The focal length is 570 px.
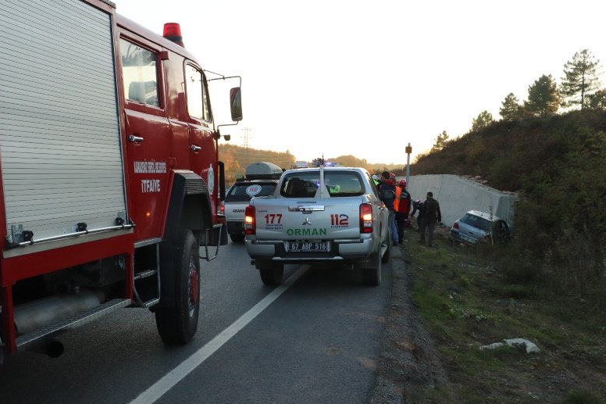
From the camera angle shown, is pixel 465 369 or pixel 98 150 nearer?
pixel 98 150

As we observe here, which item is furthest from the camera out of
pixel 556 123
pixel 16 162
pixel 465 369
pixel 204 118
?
pixel 556 123

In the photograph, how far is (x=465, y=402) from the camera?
15.4 feet

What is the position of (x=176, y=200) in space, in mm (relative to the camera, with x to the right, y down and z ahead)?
(-1202, -15, 5411)

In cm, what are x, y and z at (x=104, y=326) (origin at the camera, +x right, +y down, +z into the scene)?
(-220, 138, 634)

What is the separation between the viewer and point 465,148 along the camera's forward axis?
159 ft

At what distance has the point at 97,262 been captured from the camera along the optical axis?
14.0 ft

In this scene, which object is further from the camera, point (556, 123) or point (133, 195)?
point (556, 123)

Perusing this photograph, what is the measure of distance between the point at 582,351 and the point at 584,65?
216 ft

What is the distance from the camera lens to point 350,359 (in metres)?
5.37

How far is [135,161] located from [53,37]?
132cm

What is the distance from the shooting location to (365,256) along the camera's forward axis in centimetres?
834

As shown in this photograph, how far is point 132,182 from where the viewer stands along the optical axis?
470cm

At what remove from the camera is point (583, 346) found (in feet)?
24.0

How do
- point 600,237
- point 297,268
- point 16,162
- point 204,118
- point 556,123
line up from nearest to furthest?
1. point 16,162
2. point 204,118
3. point 297,268
4. point 600,237
5. point 556,123

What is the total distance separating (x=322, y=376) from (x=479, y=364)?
6.44 feet

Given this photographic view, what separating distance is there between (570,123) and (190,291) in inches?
1350

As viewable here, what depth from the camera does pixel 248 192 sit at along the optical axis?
1532 cm

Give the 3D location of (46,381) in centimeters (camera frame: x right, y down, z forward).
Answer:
(-208, 145, 463)

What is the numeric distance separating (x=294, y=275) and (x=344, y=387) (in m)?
5.61

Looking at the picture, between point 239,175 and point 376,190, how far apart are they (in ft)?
146

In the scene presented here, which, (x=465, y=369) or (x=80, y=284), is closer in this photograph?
(x=80, y=284)

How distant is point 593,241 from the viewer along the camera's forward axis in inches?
542
